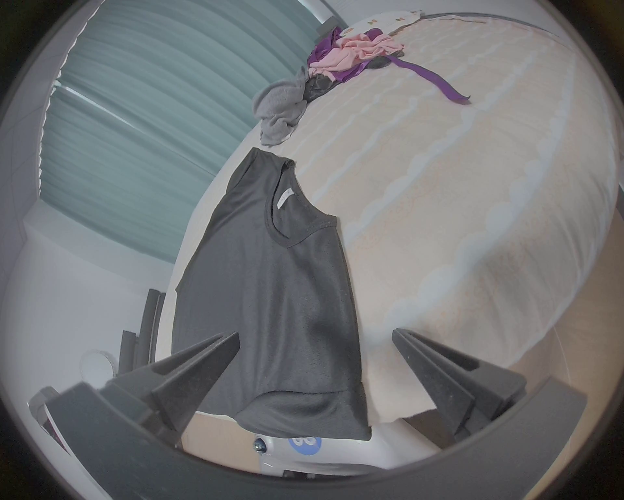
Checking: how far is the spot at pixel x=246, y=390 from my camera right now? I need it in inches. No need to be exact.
~6 in
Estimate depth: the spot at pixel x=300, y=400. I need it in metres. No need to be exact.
~0.10 m
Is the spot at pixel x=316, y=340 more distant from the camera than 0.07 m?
Yes
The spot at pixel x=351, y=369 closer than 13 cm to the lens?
Yes
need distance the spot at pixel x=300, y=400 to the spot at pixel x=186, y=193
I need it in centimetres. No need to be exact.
~208 cm
